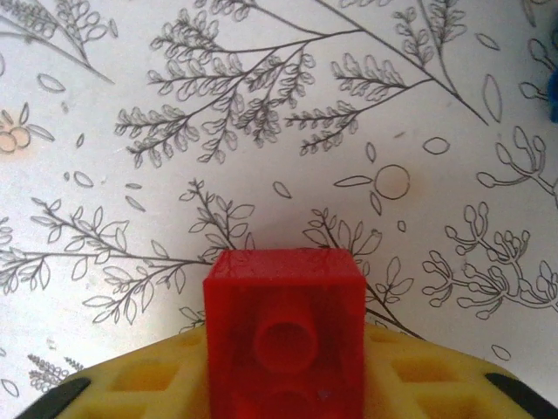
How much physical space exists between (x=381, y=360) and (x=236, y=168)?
54 millimetres

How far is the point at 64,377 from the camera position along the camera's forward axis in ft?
0.31

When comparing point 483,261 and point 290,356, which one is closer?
point 290,356

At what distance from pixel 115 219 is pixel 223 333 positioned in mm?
42

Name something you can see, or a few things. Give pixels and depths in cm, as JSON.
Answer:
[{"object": "red brick", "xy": [283, 340], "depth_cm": 6.8}]

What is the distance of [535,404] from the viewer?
0.05 m

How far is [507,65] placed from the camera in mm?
80

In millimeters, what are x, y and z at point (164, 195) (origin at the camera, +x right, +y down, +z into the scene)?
(-30, -4, 86)

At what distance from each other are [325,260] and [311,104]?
37 mm

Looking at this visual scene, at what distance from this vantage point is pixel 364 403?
71mm

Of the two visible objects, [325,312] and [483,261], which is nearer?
[325,312]

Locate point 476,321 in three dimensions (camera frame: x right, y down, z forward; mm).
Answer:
(54, 31, 93)

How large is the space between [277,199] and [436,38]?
2.10 inches

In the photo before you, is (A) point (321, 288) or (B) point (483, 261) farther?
(B) point (483, 261)

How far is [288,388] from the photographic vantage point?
7.0cm

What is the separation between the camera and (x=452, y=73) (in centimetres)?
8.1

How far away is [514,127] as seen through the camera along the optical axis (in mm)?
83

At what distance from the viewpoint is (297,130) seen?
0.08 m
